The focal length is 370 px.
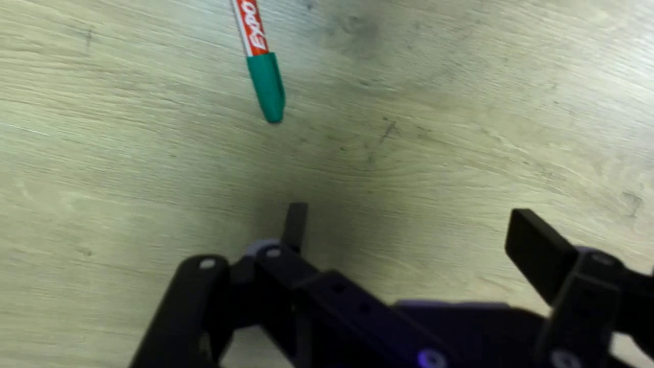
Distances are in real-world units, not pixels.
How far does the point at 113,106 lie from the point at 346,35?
18.8cm

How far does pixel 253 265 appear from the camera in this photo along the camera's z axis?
113 mm

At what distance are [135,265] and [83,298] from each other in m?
0.06

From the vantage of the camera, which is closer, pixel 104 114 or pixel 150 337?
pixel 150 337

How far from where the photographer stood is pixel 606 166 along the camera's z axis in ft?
1.25

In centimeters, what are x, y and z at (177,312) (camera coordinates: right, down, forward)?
(-3.6, 3.0, 8.9)

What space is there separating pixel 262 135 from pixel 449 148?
170 mm

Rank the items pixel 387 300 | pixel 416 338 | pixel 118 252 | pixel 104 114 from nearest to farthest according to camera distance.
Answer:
pixel 416 338 < pixel 104 114 < pixel 118 252 < pixel 387 300

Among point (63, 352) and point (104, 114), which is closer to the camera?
point (104, 114)

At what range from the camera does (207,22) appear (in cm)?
27.7

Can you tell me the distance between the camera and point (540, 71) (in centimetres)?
33.5

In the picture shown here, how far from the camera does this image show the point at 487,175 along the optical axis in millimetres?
361

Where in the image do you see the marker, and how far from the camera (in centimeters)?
(263, 66), 28.2 centimeters

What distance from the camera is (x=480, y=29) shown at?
314 millimetres

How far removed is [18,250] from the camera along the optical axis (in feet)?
1.01

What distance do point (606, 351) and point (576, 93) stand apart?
0.35 metres

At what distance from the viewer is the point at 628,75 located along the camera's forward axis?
1.147 ft

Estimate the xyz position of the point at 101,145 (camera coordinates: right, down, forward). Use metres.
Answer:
(-0.177, -0.030, 0.292)
